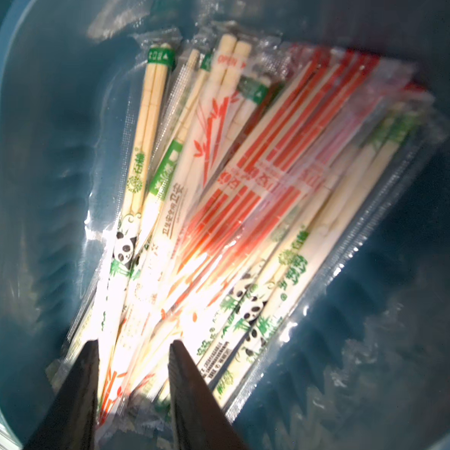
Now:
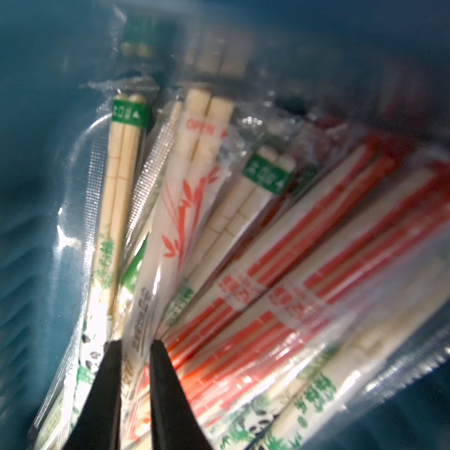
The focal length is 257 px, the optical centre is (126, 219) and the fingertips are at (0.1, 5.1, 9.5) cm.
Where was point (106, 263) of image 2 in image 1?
[138, 171]
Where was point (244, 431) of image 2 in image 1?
[239, 318]
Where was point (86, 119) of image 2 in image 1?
[126, 66]
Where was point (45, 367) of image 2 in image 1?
[80, 288]
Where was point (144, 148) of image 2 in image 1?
[169, 84]
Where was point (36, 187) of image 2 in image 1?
[84, 122]
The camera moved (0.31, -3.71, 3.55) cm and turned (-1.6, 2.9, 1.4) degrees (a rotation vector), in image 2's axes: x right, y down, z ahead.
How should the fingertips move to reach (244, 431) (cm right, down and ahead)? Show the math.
Match in image 1: (239, 318)
Lens distortion: small
Corrected for the turn = (239, 318) rotated by (1.6, -2.9, -1.4) degrees = (225, 305)
Parallax in y = 305 - 431 = -126 px
Pixels from centre = 305 - 219 = 86 px
Depth = (focal length × move down - pixels from centre × move ahead) / parallax = (257 × (-3.71) - 86 × 3.55) / (-126) = (-953.47 - 305.3) / (-126) = -1258.77 / (-126) = 10.0 cm
Right of the camera ≈ 4.6 cm
Down from the camera ≈ 7.8 cm
From the fingertips = (right, down, depth) - fingertips = (4.6, 7.8, 10.0) - (0.1, 5.1, 9.5) = (4.5, 2.7, 0.5) cm
If I closed now, would that point be between the fingertips? no
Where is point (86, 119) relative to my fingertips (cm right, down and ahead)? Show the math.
Match in image 1: (126, 66)
Lens distortion: small, but non-square pixels can throw off triangulation
Estimated depth ≈ 8.2 cm
Right of the camera ≈ -1.3 cm
Down from the camera ≈ -3.0 cm
From the fingertips = (right, down, depth) - fingertips = (-1.3, -3.0, 8.2) - (0.1, 5.1, 9.5) = (-1.4, -8.1, -1.3) cm
If I closed now, would that point be between the fingertips? no
